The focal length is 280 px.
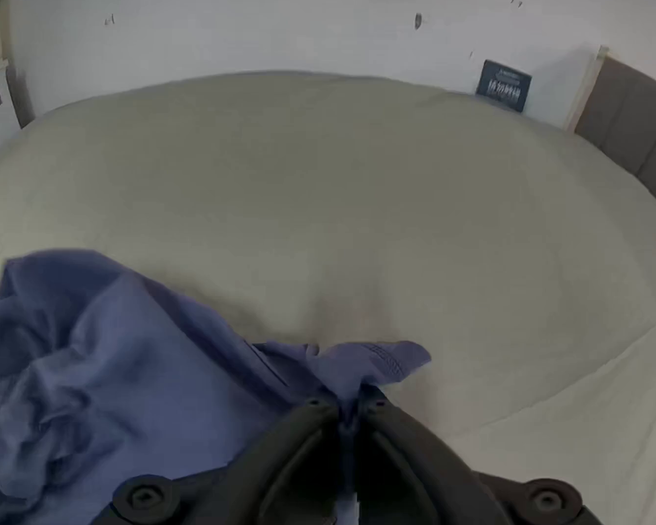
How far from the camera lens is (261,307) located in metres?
0.196

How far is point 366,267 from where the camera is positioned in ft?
0.729

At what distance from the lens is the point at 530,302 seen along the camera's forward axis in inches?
7.90

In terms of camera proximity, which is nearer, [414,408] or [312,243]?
[414,408]

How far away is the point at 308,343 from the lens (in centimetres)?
17.9

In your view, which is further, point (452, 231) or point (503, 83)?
point (503, 83)

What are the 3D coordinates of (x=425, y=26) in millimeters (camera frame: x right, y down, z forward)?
(253, -662, 563)

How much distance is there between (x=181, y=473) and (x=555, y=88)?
1199mm

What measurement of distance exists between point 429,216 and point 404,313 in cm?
12.1

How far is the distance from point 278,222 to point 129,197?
205 millimetres

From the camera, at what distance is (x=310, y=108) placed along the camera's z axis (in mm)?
480

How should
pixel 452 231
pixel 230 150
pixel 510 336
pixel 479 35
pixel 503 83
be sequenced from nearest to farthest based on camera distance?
pixel 510 336
pixel 452 231
pixel 230 150
pixel 479 35
pixel 503 83

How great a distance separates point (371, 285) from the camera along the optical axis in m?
0.211

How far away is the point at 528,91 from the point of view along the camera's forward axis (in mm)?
636

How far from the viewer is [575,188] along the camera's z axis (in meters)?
0.345

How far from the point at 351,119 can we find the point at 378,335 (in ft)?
1.312

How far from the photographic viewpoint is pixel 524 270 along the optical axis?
22.3 centimetres

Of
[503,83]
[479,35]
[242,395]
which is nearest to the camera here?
[242,395]

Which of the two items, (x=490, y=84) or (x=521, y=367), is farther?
(x=490, y=84)

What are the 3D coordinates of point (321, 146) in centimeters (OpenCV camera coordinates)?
(-1.1, -15.7, 36.0)

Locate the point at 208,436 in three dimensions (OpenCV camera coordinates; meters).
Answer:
(-0.072, 0.100, 0.134)

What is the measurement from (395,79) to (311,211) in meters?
0.687

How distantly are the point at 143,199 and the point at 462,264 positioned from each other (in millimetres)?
347
